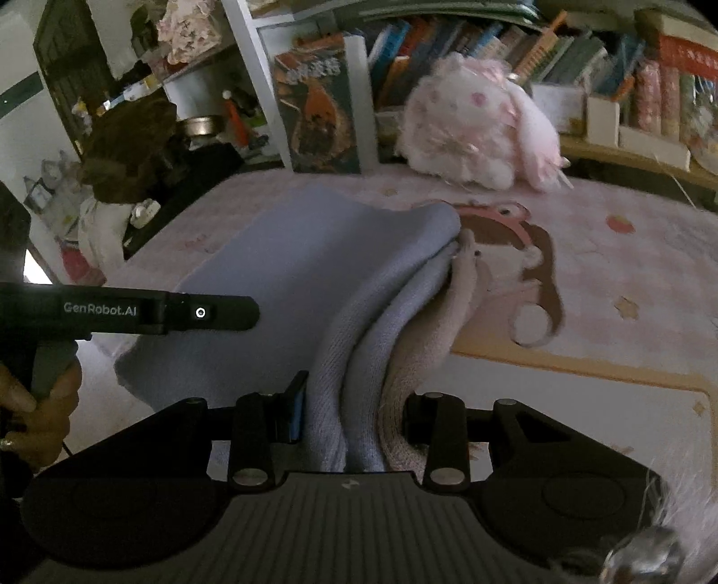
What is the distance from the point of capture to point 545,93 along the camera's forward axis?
0.354m

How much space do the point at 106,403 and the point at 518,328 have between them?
0.410 meters

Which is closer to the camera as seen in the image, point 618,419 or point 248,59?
point 618,419

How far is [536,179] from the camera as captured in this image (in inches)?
13.20

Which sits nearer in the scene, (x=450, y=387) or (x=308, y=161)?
(x=450, y=387)

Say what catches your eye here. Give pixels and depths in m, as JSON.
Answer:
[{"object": "bedspread", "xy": [605, 279], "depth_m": 0.237}]

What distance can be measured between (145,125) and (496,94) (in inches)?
28.03

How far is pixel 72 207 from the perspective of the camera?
74.37 inches

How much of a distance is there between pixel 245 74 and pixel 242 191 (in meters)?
0.519

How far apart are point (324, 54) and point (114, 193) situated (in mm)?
547

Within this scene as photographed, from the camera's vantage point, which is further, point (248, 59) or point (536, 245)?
point (248, 59)

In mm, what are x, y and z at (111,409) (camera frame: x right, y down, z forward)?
(-249, 117, 278)

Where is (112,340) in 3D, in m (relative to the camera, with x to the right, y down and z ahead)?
(-0.313, 0.055, 0.368)

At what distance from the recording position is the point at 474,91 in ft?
1.034

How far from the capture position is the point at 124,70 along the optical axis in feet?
3.147

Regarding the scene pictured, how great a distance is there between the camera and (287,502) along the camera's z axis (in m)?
0.050

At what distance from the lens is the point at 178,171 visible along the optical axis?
627 mm

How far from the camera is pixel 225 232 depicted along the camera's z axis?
0.484 m
